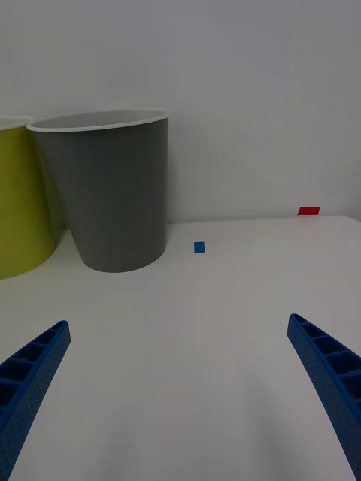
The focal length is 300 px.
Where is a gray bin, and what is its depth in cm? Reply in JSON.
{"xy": [113, 192], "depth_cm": 40.5}
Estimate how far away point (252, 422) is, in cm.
26.9
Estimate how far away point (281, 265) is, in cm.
47.7
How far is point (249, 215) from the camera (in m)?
0.630
